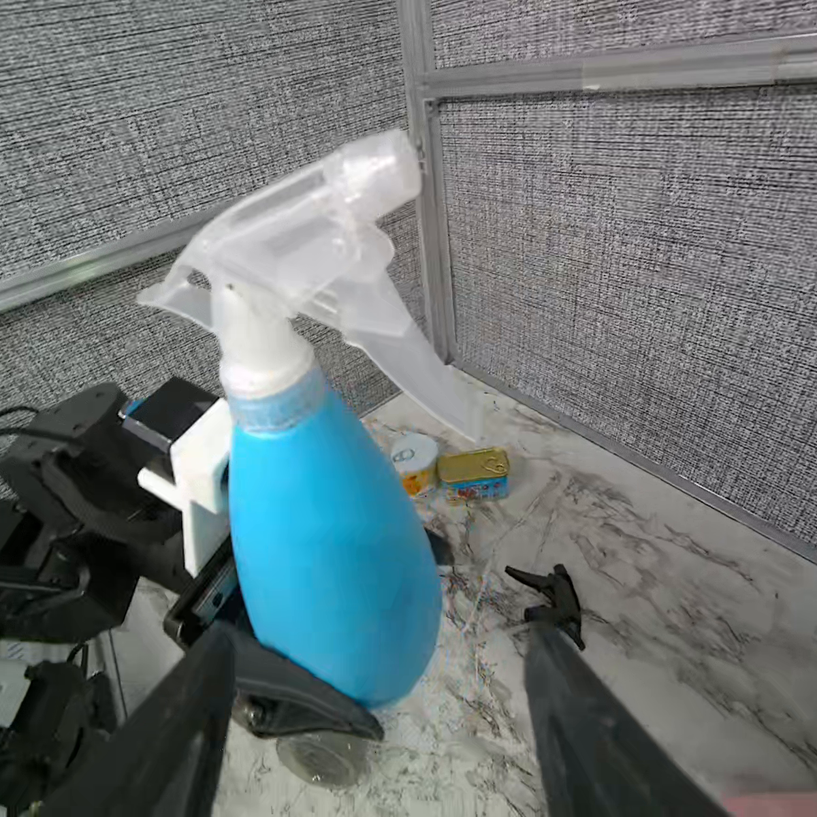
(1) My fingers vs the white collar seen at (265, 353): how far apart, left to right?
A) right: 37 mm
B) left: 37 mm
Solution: B
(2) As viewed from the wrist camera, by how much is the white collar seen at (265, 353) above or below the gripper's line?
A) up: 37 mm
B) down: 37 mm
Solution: A
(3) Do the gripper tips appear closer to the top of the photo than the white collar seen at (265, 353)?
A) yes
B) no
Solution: B
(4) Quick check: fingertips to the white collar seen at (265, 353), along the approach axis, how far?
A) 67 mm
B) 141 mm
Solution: A
